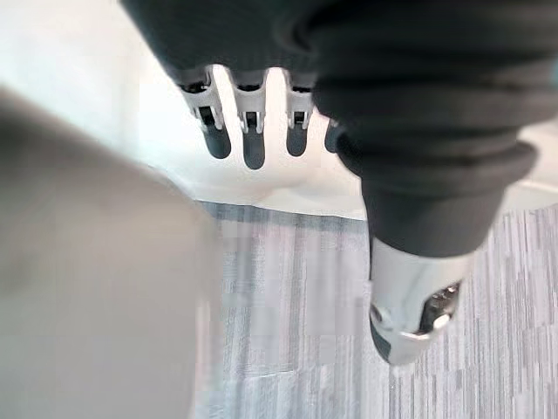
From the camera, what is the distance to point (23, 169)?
0.195m

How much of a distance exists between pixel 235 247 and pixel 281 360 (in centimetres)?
29.1

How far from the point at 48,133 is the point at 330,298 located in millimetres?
659

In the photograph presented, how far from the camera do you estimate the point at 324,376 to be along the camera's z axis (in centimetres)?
67.9

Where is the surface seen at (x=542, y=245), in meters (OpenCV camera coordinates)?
(1.295, 0.155, 1.331)

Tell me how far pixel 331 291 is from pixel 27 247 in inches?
25.30

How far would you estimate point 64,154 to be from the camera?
0.709 feet

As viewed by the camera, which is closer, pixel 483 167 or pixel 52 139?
pixel 483 167

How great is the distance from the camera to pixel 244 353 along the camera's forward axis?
59.2 cm

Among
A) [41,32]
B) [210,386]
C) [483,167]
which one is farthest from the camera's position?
[210,386]

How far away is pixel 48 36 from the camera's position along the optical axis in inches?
6.83

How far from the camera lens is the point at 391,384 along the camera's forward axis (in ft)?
2.547

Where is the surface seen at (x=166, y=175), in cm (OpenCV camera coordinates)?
(-13.5, -4.5, 30.0)

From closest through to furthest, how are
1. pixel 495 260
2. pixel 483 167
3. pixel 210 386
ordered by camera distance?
pixel 483 167 → pixel 210 386 → pixel 495 260

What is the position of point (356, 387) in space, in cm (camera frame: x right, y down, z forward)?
(19.1, 46.7, 71.9)

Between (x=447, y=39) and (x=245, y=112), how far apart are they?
0.516ft

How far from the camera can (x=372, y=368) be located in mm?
752

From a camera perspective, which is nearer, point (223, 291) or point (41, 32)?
point (41, 32)

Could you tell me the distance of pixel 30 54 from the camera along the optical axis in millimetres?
175

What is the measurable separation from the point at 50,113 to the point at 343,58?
25.4 centimetres

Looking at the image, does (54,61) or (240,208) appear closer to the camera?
(54,61)

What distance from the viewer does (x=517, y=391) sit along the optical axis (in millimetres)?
1067

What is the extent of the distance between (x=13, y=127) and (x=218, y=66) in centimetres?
16.3
